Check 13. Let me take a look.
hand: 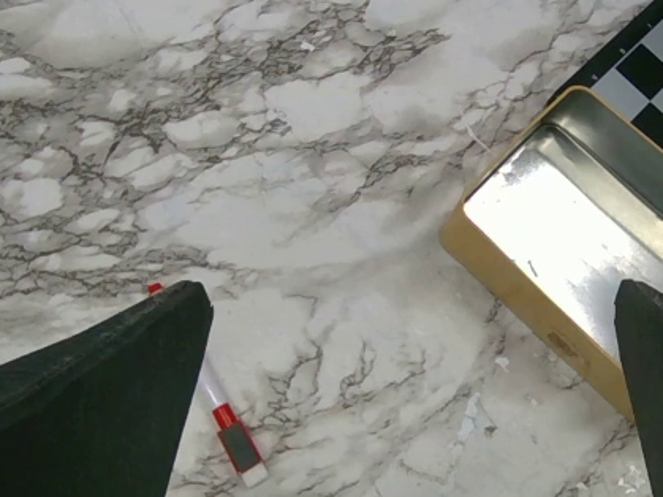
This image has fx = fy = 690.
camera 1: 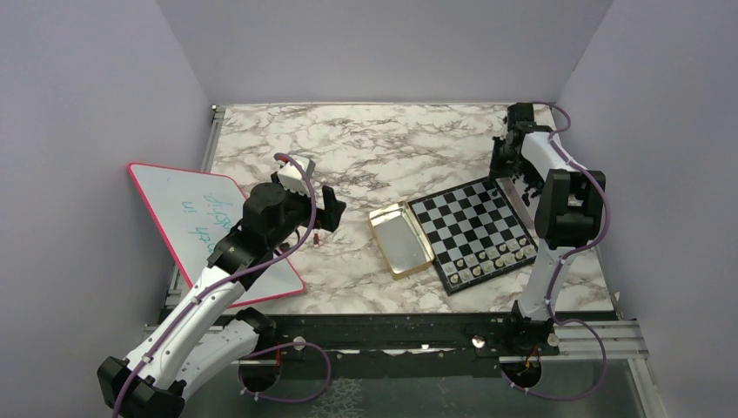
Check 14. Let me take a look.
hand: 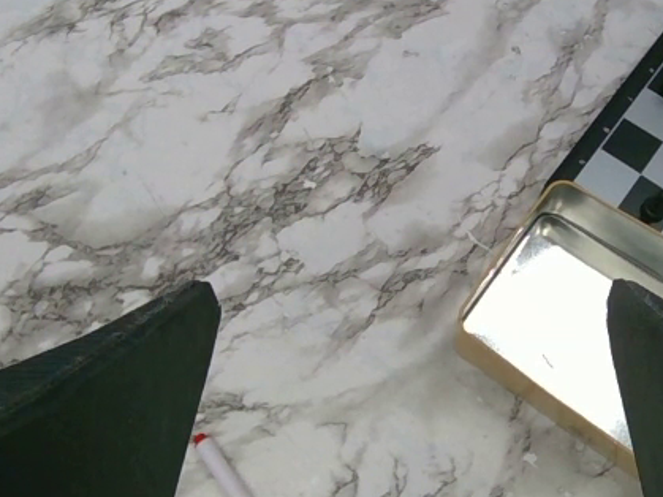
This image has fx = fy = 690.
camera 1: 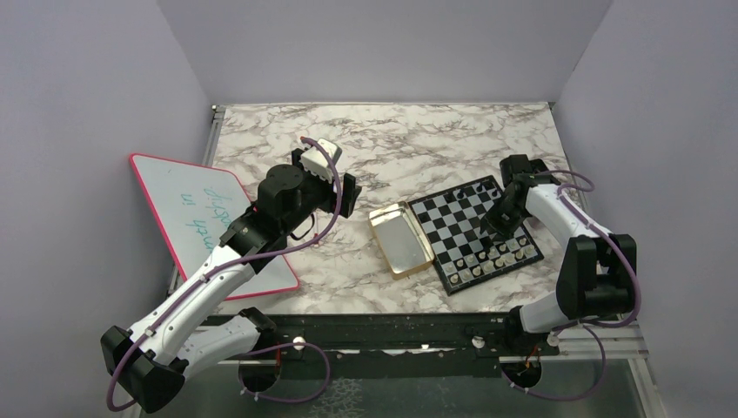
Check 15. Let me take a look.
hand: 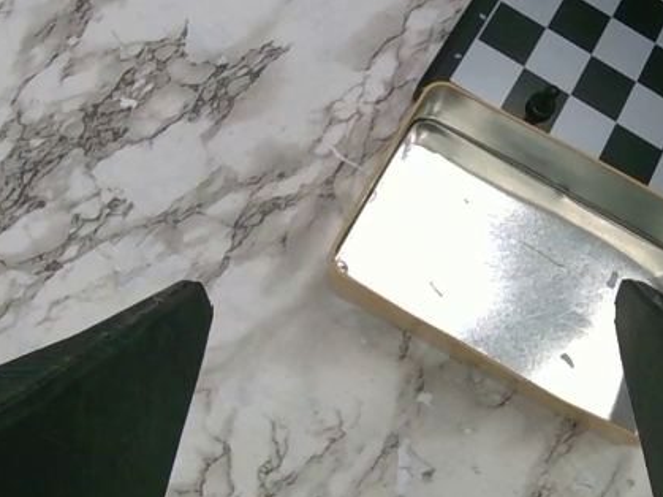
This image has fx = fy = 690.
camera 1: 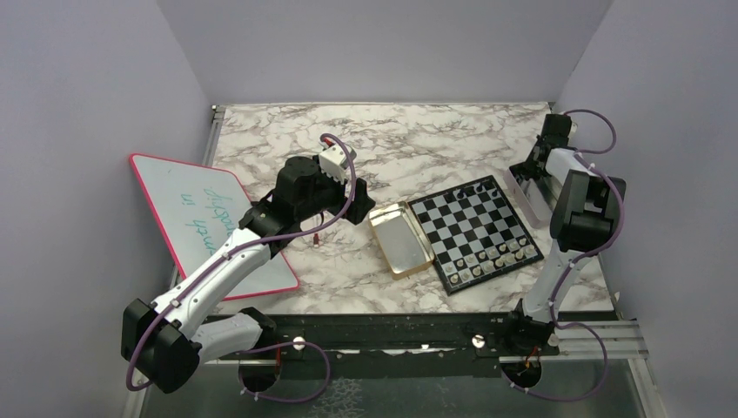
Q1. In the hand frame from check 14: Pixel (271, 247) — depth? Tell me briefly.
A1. The camera sees pixel (271, 247) at a depth of 454 mm.

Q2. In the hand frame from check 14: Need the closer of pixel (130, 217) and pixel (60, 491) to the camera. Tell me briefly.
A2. Comparing pixel (130, 217) with pixel (60, 491), the nearer to the camera is pixel (60, 491).

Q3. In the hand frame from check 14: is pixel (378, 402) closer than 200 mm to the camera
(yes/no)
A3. No.

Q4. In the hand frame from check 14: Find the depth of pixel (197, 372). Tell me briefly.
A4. Relative to the camera, pixel (197, 372) sits at a depth of 144 mm.

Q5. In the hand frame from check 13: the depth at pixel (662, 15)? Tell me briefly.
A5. The distance between the lens and pixel (662, 15) is 432 mm.

